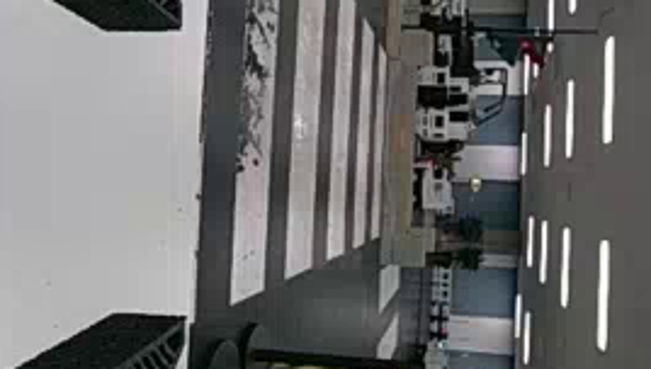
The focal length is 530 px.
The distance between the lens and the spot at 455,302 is 13.83 m.
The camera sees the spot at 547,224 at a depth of 9.85 m.
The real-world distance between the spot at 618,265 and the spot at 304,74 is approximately 4.10 m.
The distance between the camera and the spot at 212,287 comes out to 2.34 m.
